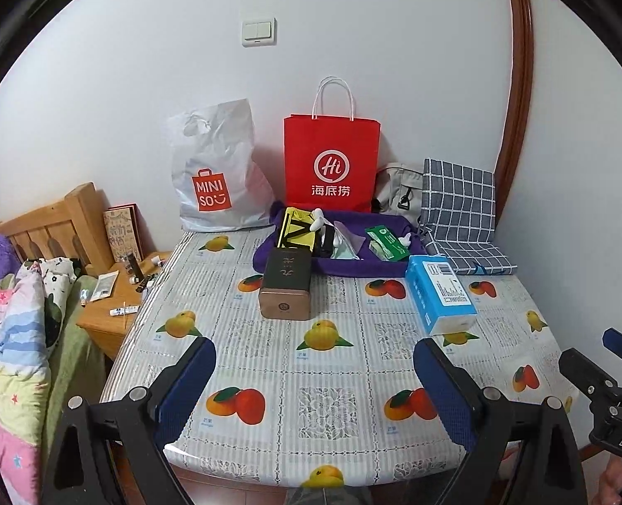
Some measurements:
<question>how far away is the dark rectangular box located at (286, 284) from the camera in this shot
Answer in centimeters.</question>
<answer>39.8cm.</answer>
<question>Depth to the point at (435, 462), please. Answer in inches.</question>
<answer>8.5in.</answer>
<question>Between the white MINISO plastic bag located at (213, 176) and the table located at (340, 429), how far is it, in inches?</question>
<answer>20.6in.</answer>
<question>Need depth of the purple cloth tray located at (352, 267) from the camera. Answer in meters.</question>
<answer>0.496m.</answer>
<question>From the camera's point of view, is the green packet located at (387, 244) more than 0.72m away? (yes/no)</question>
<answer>No.</answer>
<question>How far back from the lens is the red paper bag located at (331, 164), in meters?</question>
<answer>0.591m.</answer>
